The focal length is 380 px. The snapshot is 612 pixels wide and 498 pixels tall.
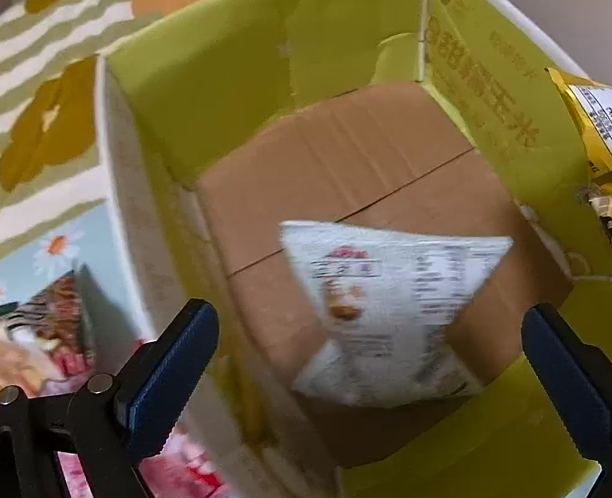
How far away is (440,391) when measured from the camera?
0.738ft

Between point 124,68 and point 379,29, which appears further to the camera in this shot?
point 379,29

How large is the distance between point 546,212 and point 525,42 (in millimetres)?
128

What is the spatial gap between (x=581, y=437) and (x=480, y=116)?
0.264 m

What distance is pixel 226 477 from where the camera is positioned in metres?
0.117

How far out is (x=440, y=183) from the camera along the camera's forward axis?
0.931 ft

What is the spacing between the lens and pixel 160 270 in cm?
17.5

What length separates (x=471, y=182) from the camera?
280mm

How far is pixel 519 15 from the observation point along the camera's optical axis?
190mm

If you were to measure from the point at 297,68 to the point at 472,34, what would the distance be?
0.139 m

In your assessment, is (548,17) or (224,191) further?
(548,17)

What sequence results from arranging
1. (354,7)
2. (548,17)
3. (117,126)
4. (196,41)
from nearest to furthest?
(117,126), (196,41), (354,7), (548,17)

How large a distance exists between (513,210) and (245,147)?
0.223m

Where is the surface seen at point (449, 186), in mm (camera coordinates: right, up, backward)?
(113, 49, -282)

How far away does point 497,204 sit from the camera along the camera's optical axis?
0.270 meters

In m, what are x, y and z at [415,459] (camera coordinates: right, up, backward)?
(0.061, -0.133, -0.204)

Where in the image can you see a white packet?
[389,309]

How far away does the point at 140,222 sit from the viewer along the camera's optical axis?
175 mm

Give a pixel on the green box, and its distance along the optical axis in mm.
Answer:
(223,68), 243 mm
